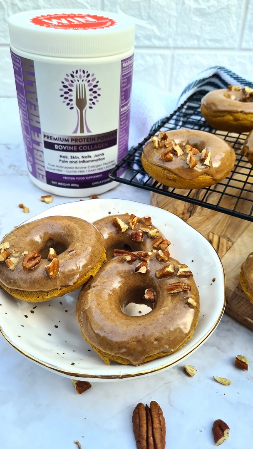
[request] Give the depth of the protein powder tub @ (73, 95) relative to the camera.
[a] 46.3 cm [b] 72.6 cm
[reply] a
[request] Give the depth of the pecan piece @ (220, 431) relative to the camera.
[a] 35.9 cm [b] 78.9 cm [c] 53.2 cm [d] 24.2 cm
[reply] a
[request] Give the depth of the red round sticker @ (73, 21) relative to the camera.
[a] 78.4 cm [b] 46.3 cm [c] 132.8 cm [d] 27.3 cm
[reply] b
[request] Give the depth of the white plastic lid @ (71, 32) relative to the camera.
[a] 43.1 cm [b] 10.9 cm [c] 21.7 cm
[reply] a
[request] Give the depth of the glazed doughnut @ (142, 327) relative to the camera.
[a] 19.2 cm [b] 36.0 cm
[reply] b
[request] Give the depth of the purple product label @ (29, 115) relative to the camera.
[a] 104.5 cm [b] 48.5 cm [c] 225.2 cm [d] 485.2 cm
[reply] b
